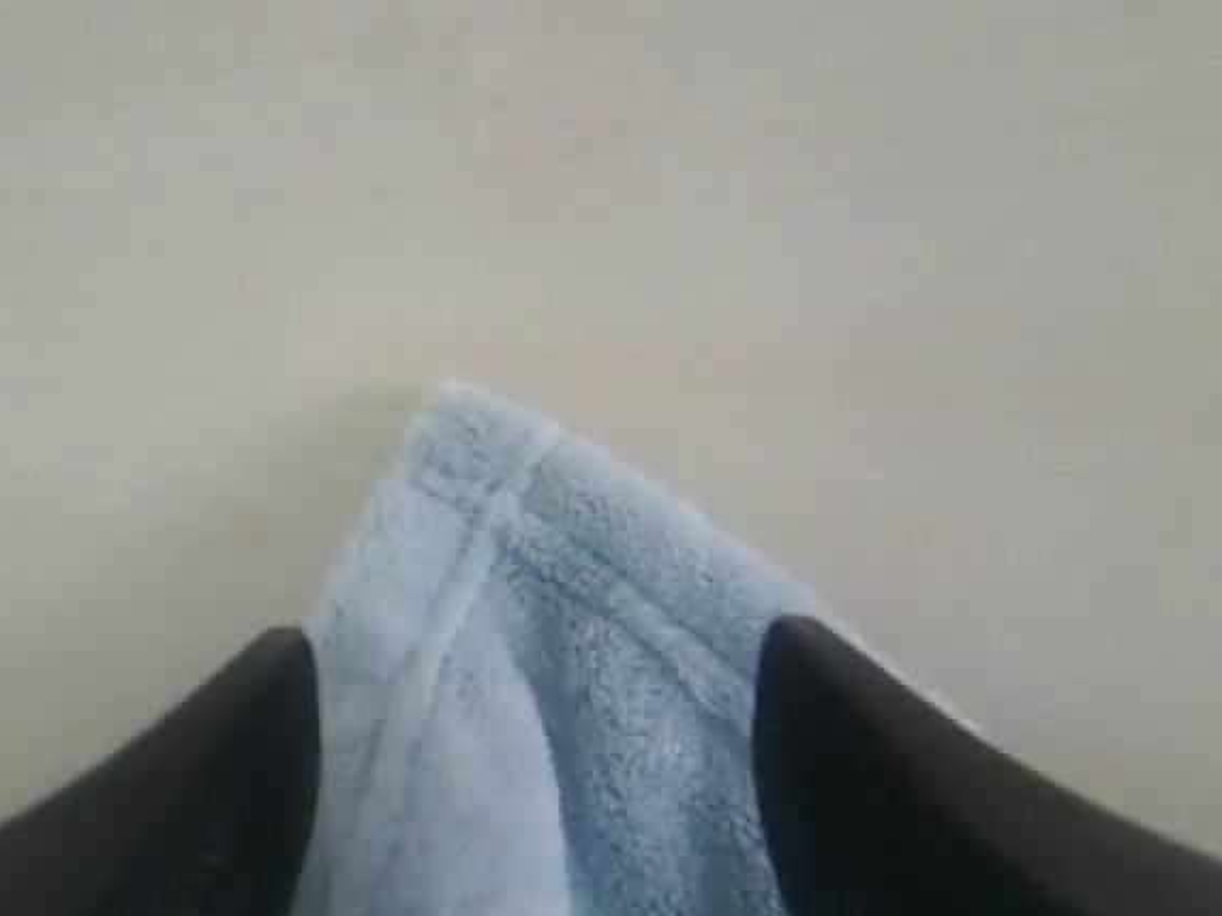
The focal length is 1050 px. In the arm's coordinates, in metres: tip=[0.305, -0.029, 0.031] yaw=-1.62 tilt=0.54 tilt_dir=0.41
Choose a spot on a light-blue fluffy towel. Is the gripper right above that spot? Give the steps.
Light-blue fluffy towel: pixel (585, 728)
Where the gripper would land: (611, 712)
Gap right in the picture ≈ -0.004 m
Gap up in the picture ≈ -0.002 m
Picture right, in the arm's axes = (cos(yaw), sin(yaw)) = (cos(-1.62), sin(-1.62)) = (-0.049, -0.999)
Picture up, in the arm's axes = (-sin(yaw), cos(yaw)) = (0.999, -0.049)
Move = gap right · picture right + gap up · picture up = -0.004 · (-0.049, -0.999) + (-0.002) · (0.999, -0.049) = (-0.002, 0.004) m
Goal = tip + move = (0.305, -0.029) + (-0.002, 0.004) = (0.303, -0.025) m
Distance to move = √((-0.002)² + 0.004²) = 0.004 m
Lined up (within 0.02 m)? 0.004 < 0.02, so yes
